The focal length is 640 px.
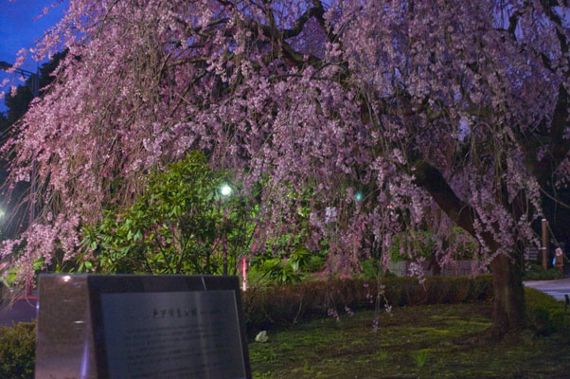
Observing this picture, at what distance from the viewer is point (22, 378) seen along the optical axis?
6004 mm

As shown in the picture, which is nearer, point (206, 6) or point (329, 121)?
point (329, 121)

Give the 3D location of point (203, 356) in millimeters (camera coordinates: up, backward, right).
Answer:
(-938, -3600, -460)

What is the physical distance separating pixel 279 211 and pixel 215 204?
87cm

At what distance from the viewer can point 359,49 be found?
20.1 feet

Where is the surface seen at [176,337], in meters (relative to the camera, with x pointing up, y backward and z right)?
(-0.80, -3.45, -0.58)

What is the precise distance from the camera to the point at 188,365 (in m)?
3.47

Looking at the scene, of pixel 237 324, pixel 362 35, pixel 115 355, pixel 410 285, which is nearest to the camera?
pixel 115 355

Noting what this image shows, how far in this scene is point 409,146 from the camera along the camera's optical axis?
8570mm

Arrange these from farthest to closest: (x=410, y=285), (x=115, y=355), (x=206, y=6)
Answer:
(x=410, y=285)
(x=206, y=6)
(x=115, y=355)

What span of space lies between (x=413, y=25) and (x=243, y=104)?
76.0 inches

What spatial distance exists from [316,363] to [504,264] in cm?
299

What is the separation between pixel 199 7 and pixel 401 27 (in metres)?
2.29

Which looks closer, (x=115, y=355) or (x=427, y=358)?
(x=115, y=355)

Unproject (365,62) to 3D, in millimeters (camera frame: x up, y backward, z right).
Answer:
(1239, -6238, 788)

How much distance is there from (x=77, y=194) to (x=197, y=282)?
3740 mm

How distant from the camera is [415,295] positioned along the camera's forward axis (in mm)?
14805

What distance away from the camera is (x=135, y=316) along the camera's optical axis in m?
3.29

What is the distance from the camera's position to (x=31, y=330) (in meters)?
6.85

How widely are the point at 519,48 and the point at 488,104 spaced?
807mm

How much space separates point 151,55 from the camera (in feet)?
21.5

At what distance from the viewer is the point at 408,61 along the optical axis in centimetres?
661
